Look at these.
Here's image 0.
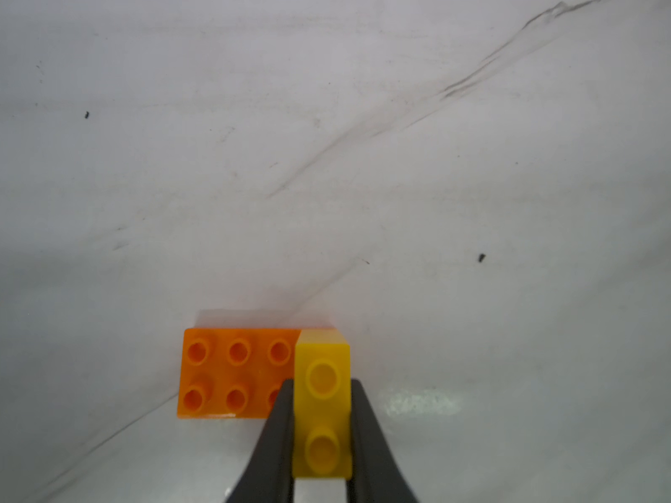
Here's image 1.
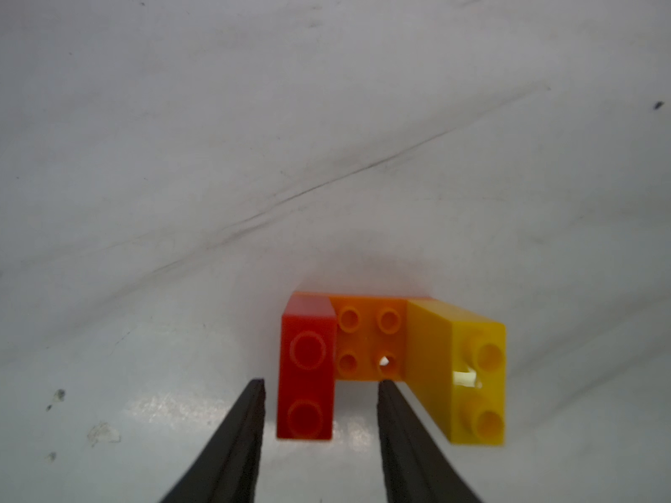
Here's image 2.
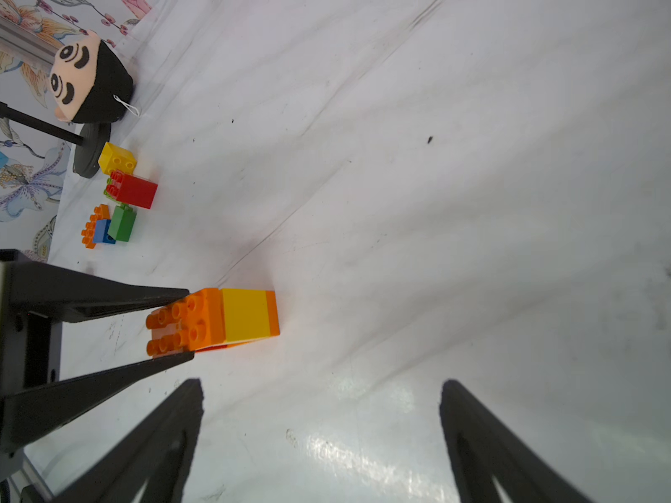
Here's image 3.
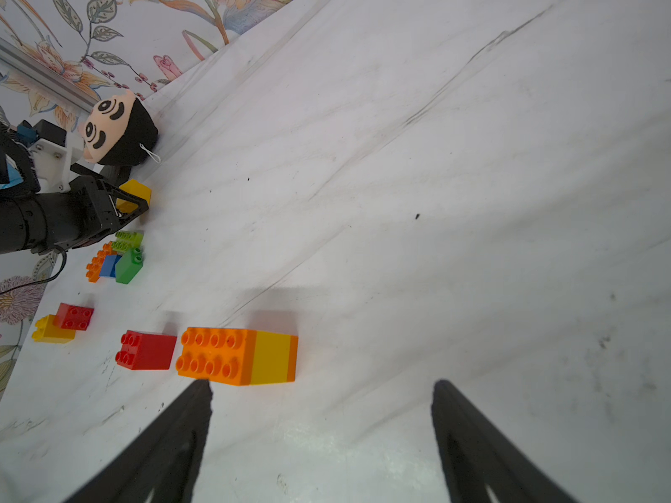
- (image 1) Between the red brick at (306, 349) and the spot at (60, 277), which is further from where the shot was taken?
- The spot at (60, 277) is further away.
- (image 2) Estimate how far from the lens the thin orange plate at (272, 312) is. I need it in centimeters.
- 20.8 centimetres from the camera.
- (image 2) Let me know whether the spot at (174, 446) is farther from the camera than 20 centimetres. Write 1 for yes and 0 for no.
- 0
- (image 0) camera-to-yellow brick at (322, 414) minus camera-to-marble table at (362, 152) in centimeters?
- Depth difference is -6.2 centimetres.
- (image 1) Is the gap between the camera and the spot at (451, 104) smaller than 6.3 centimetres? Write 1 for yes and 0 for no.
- 0
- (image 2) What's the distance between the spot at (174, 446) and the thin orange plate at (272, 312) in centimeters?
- approx 13.1 centimetres
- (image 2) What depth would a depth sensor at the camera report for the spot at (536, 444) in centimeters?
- It's 13.0 centimetres away.
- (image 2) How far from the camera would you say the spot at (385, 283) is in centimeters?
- Depth: 17.4 centimetres.
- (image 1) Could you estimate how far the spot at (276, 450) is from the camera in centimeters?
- Somewhere near 12.2 centimetres.
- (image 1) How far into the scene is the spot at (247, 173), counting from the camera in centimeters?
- It's about 12.2 centimetres away.
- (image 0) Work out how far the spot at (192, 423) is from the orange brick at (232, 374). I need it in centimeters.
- ~3.3 centimetres
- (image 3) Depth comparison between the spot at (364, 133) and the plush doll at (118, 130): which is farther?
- Farther: the plush doll at (118, 130)
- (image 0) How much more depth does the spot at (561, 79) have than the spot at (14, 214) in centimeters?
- by 3.7 centimetres
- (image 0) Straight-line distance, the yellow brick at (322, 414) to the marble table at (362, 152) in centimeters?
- Close to 11.0 centimetres.
